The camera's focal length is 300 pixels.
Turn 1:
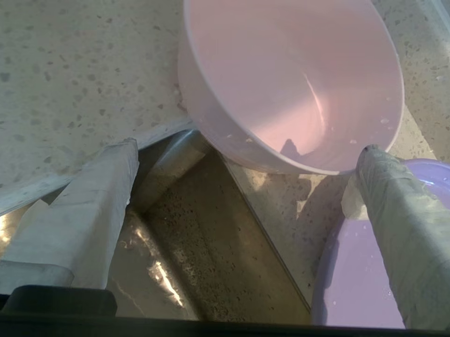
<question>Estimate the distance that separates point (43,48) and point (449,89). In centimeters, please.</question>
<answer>The actual distance between point (43,48) and point (449,89) is close to 26.9cm.</answer>
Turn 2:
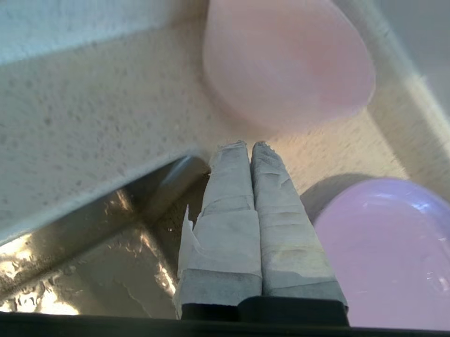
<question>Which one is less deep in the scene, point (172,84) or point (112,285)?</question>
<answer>Measured from the camera, the closer of point (172,84) and point (112,285) is point (172,84).</answer>
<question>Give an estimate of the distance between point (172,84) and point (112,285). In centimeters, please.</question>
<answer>The distance separating point (172,84) and point (112,285) is roughly 28.0cm.</answer>
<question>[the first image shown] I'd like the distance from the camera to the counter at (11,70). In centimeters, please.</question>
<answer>The counter at (11,70) sits 13.4cm from the camera.</answer>
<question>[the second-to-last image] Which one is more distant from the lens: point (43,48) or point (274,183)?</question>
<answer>Comparing how far point (43,48) and point (274,183) are from the camera, the farther is point (274,183).</answer>
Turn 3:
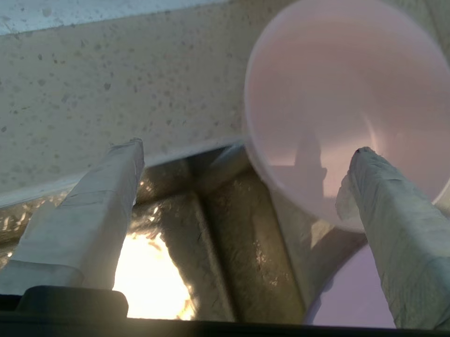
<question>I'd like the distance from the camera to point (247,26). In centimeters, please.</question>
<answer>Measured from the camera, point (247,26) is 20.7cm away.</answer>
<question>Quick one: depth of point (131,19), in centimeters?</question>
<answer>The picture puts point (131,19) at a depth of 18.4cm.</answer>
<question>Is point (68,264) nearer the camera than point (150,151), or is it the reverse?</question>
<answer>Depth-wise, of point (68,264) and point (150,151), the nearer is point (68,264).</answer>
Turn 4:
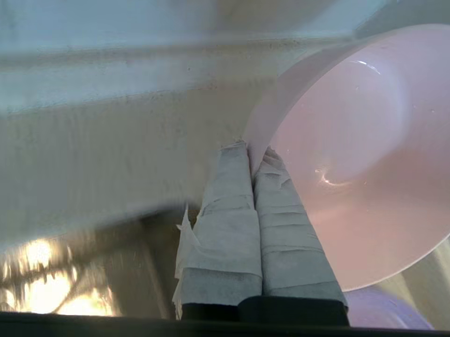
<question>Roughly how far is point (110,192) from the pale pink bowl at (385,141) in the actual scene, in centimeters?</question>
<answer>Measured in 3D, the distance from point (110,192) to the pale pink bowl at (385,141) is 19.2cm.</answer>
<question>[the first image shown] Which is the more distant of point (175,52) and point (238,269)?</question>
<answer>Given point (175,52) and point (238,269), the farther one from the lens is point (238,269).</answer>
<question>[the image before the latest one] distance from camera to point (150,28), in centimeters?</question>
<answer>The distance between the lens and point (150,28) is 19.0cm.</answer>
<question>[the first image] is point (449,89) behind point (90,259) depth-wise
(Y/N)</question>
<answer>Y</answer>
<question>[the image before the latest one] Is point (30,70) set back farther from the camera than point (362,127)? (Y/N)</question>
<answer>N</answer>
